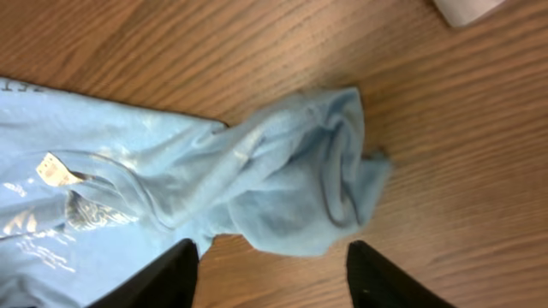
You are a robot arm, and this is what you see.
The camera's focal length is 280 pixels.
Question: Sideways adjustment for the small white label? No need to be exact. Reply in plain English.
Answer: 9 inches left.

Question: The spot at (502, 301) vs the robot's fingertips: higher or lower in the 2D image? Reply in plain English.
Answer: In the 2D image, the spot at (502, 301) appears lower than the robot's fingertips.

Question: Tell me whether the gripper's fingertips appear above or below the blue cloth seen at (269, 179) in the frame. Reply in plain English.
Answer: The gripper's fingertips appear below the blue cloth seen at (269, 179) in the frame.

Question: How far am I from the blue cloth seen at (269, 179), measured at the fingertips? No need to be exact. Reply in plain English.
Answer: Distance is 5 inches.

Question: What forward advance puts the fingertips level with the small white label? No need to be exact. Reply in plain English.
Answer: Close to 7 inches.

